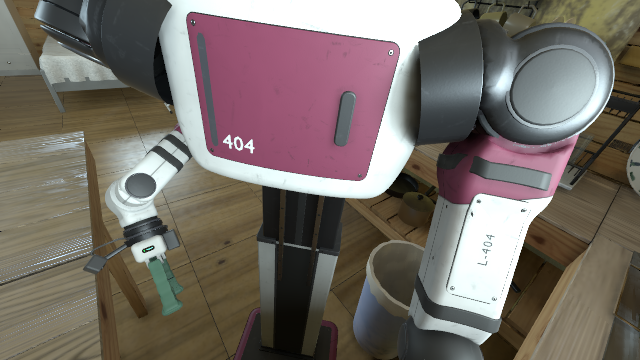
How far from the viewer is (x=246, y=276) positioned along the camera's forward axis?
1479 mm

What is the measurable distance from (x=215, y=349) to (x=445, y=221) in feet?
4.325

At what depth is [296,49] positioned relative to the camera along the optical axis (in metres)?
0.206

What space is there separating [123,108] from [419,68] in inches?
151.49

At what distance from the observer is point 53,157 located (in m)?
0.738

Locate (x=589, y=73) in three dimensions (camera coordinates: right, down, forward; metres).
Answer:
(0.198, -0.078, 0.187)

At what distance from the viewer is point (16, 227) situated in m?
0.536

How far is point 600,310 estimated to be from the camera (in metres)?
0.537

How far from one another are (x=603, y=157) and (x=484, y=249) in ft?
4.238

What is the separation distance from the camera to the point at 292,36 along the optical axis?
201mm

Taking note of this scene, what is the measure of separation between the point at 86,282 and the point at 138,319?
1.021 m

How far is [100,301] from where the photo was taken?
472 millimetres

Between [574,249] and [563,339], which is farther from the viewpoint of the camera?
[574,249]

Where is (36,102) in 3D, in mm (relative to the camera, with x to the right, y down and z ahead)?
(-3275, -895, 2936)

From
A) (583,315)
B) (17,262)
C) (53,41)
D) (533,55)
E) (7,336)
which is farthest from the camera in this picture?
(53,41)

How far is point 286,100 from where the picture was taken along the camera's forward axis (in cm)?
23.2

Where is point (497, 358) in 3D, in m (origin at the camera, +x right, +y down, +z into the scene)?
(0.892, 0.897, 1.276)

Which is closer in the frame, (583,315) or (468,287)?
(468,287)

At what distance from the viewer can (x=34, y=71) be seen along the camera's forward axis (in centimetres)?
359.8

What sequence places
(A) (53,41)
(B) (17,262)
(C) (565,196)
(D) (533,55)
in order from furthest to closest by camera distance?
(A) (53,41) > (C) (565,196) > (B) (17,262) > (D) (533,55)

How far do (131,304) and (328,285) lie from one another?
1.040m

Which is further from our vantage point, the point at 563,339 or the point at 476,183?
the point at 563,339

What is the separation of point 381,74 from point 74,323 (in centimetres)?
57.8
